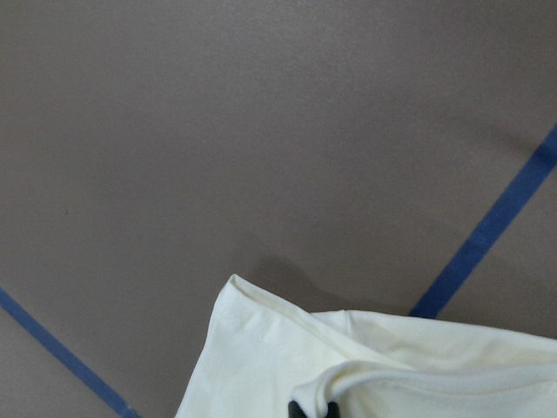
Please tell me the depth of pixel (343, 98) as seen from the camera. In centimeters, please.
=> Around 18.7 centimeters
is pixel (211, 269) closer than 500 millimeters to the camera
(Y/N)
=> Y
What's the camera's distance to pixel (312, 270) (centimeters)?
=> Around 19.5 centimeters
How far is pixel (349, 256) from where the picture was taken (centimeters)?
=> Around 19.0 centimeters
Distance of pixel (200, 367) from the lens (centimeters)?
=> Around 21.0 centimeters
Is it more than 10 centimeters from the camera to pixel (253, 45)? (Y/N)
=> Y
